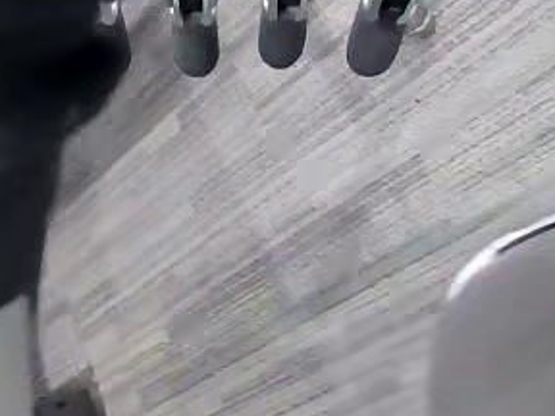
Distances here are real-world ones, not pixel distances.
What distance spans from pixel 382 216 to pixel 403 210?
0.024m

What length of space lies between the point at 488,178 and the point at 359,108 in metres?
0.155

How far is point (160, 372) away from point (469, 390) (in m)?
0.703

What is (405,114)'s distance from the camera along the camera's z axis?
0.658m

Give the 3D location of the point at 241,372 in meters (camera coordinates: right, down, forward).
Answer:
(-0.046, 0.208, 0.750)

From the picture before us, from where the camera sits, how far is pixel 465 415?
162 mm

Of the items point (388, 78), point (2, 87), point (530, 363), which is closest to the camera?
point (2, 87)

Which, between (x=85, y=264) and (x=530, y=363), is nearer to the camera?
(x=530, y=363)

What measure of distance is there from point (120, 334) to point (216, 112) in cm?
35.3

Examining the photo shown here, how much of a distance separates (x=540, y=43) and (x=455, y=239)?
0.676ft

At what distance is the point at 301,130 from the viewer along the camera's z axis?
71.4cm

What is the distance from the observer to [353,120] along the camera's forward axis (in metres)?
0.686

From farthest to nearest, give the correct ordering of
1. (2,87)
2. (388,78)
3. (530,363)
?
(388,78) → (530,363) → (2,87)

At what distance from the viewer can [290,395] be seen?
0.719 m

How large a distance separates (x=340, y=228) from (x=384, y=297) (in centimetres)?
9.0

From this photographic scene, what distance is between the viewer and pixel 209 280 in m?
0.773

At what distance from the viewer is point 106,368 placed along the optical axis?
0.852m

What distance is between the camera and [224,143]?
76.5 centimetres

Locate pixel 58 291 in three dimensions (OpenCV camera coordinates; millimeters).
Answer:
(-347, 134, 898)

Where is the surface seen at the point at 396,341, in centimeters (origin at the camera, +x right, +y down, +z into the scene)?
(12.4, 14.3, 66.3)

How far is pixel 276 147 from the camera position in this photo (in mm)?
730

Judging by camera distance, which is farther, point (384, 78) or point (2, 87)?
point (384, 78)

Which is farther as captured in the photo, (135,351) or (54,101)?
(135,351)
